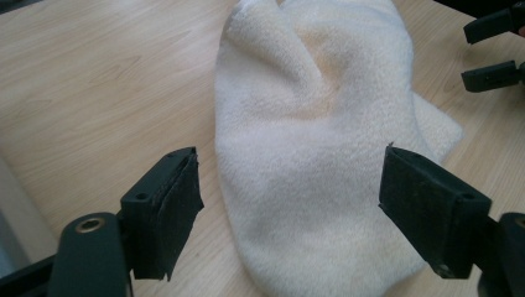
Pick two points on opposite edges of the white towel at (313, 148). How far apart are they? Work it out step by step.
Physical size ≈ 17.8 cm
Edges: (217, 148), (450, 148)
Size in pixels = 450 - 217 = 233 px
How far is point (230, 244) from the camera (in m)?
0.194
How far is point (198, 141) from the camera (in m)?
0.243
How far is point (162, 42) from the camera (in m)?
0.319
